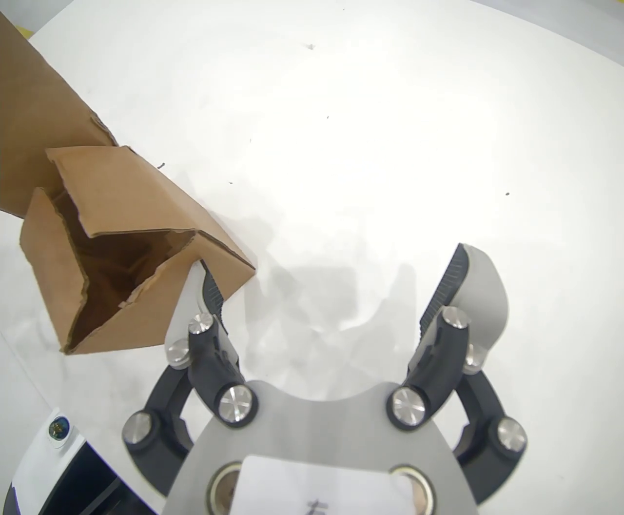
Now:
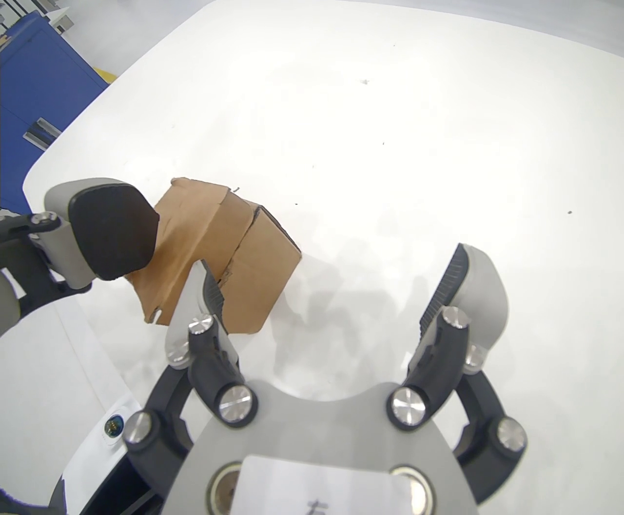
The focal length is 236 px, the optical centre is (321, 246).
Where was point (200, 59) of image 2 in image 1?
[128, 11]
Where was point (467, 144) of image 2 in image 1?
[414, 122]
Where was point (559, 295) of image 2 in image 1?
hidden
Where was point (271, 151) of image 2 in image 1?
[206, 121]
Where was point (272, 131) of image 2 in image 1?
[207, 98]
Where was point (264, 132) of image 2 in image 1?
[199, 99]
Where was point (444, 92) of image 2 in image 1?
[394, 65]
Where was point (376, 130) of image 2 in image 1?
[322, 103]
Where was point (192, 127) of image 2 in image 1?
[114, 90]
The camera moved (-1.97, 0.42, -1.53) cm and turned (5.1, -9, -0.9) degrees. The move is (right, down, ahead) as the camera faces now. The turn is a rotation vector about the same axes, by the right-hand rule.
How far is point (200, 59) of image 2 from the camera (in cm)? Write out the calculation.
In image 1: (128, 11)
Lens distortion: too large to triangulate
Depth ≈ 39.9 cm
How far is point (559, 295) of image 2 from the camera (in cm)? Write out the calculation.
In image 1: hidden, so can't triangulate
Depth ≈ 16.6 cm
